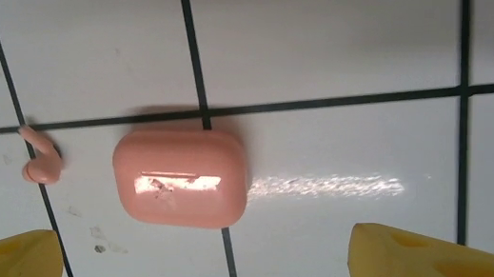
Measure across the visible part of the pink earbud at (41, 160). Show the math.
Actual size: about 2.5 cm
Endpoints: (39, 133), (43, 182)
Size in pixels = sqrt((43 - 39)^2 + (182 - 133)^2) = 49 px
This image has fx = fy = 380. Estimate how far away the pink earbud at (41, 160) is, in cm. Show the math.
Depth = focal length * actual size / size in pixels = 380 * 2.5 / 49 = 19.4 cm
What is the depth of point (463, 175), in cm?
14.6
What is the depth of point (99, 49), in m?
0.17
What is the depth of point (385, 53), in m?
0.14
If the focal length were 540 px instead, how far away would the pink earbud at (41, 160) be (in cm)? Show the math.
Depth = focal length * actual size / size in pixels = 540 * 2.5 / 49 = 27.6 cm
